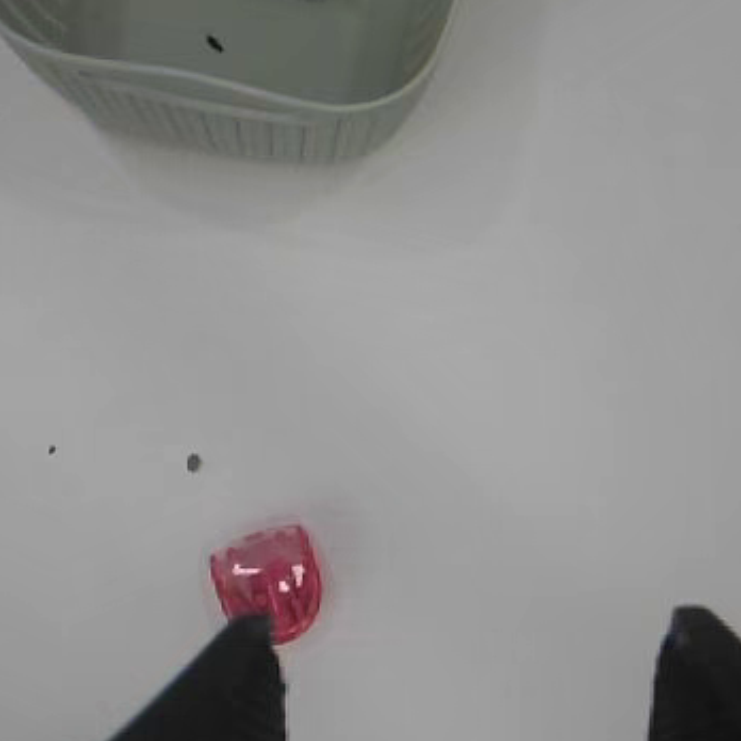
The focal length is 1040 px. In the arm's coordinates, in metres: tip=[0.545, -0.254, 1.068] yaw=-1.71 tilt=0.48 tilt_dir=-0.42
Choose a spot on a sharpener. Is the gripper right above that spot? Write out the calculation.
Sharpener: at (269, 582)
Going straight down, the gripper lands at: (345, 508)
Error right in the image ≈ -0.028 m
Error up in the image ≈ -0.025 m
Image right, in the arm's axes = (cos(yaw), sin(yaw)) = (cos(-1.71), sin(-1.71)) = (-0.139, -0.990)
Image up, in the arm's axes = (-sin(yaw), cos(yaw)) = (0.990, -0.139)
Move = error right * image right + error up * image up = -0.028 * (-0.139, -0.990) + (-0.025) * (0.990, -0.139) = (-0.021, 0.031) m
Goal = tip + move = (0.545, -0.254) + (-0.021, 0.031) = (0.524, -0.223) m
Distance to move = sqrt((-0.021)^2 + 0.031^2) = 0.037 m
Lined up (within 0.02 m)? 0.037 >= 0.02, so no
